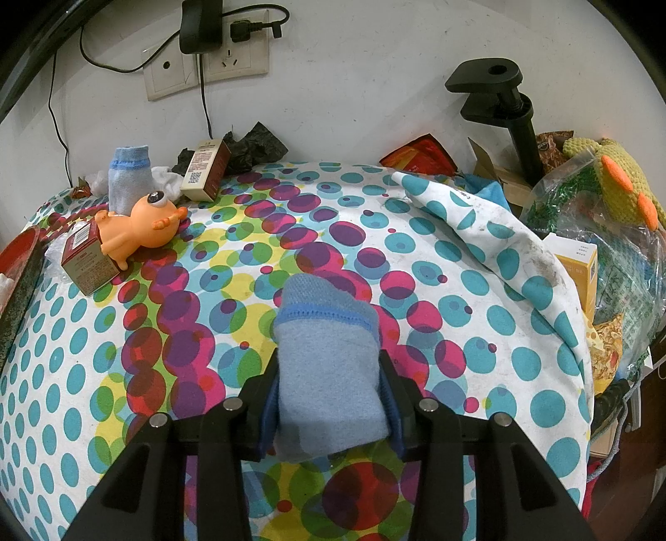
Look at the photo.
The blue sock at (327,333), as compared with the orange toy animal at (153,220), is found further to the right in the image.
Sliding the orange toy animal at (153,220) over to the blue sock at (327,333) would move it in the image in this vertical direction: down.
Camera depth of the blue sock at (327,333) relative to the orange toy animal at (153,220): closer.
